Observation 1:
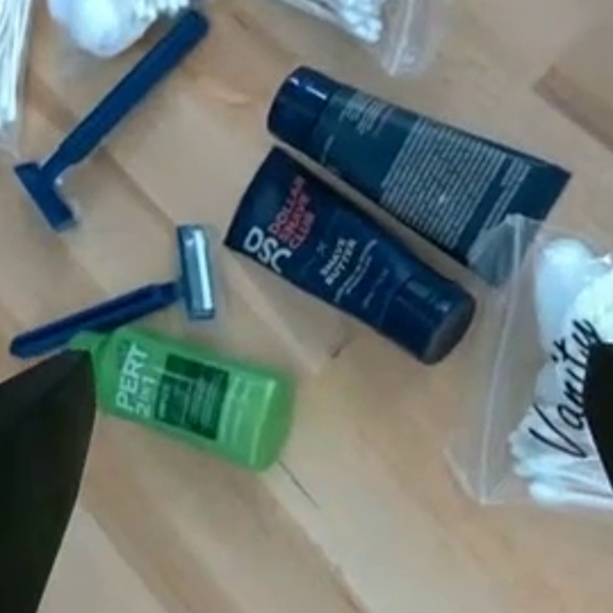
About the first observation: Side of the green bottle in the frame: left.
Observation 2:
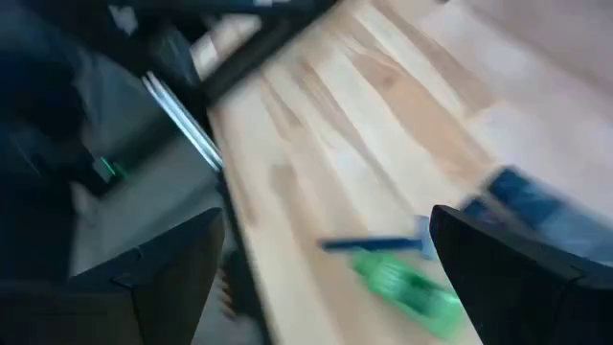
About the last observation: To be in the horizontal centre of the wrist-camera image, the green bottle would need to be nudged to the left.
